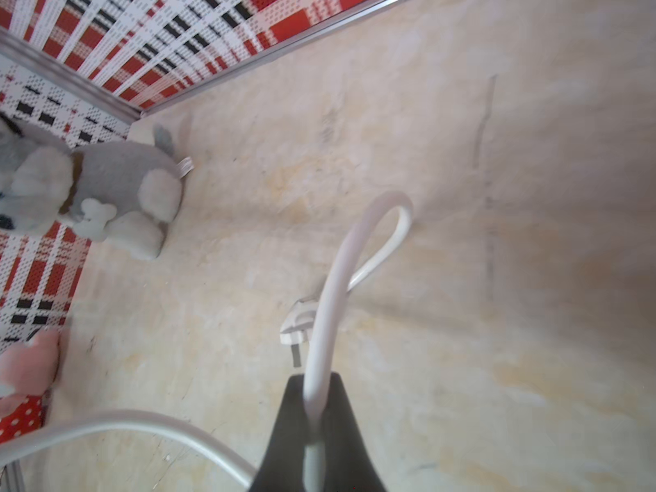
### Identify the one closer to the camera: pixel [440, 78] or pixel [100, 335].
pixel [440, 78]

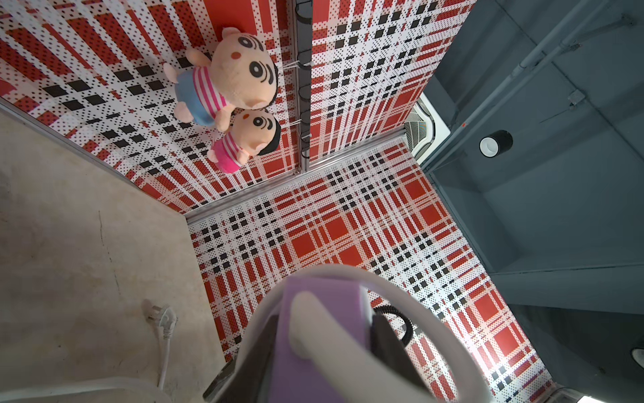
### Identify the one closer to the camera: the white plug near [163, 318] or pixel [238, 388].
pixel [238, 388]

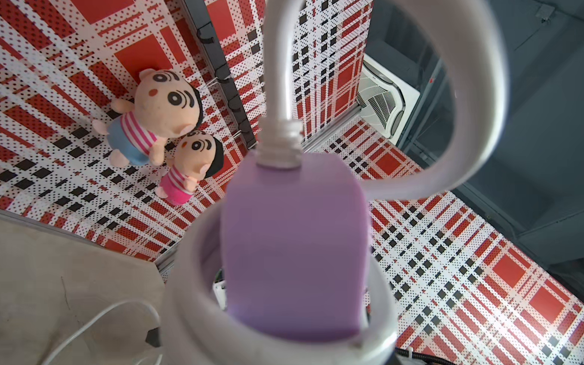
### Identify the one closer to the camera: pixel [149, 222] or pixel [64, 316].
pixel [64, 316]

